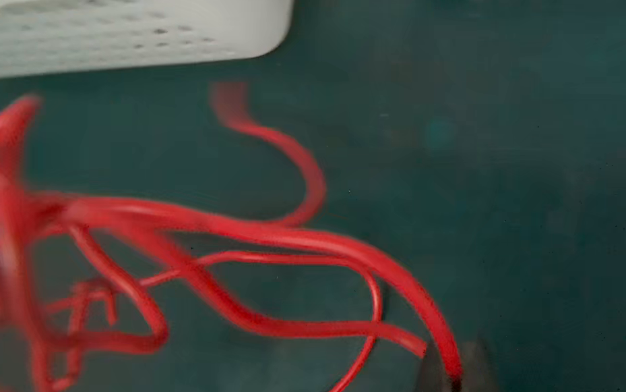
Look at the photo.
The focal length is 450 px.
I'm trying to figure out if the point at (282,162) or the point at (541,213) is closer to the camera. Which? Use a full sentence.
Looking at the point at (282,162) and the point at (541,213), the camera sits closer to the point at (541,213).
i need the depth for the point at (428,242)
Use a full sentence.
In camera coordinates, the point at (428,242) has a depth of 182 millimeters.
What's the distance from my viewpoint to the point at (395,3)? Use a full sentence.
The camera is separated from the point at (395,3) by 214 millimeters.
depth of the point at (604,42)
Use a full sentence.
The camera sees the point at (604,42) at a depth of 168 millimeters.
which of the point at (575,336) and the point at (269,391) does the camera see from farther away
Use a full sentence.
When the point at (575,336) and the point at (269,391) are compared by camera distance, the farther is the point at (269,391).
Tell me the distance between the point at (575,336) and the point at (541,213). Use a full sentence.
Between the point at (575,336) and the point at (541,213), the distance is 42 millimeters.
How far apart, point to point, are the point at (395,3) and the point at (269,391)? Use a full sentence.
The point at (269,391) lies at a distance from the point at (395,3) of about 164 millimeters.
